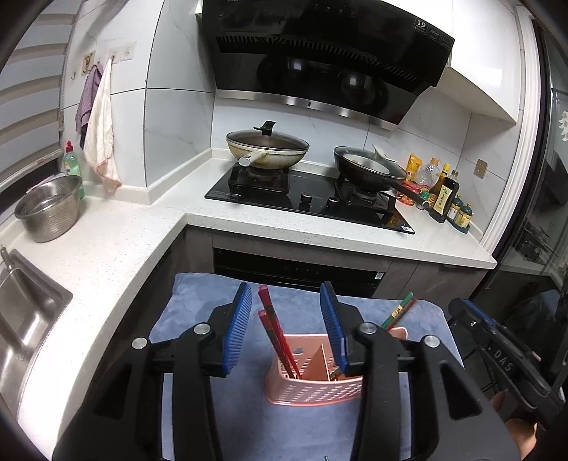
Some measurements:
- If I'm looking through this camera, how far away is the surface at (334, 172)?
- 107.3 cm.
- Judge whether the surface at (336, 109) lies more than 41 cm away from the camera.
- Yes.
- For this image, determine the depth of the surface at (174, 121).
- 61.7 cm.
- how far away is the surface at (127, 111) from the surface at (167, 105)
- 14.6 cm.
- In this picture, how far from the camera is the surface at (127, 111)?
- 42.9 cm.
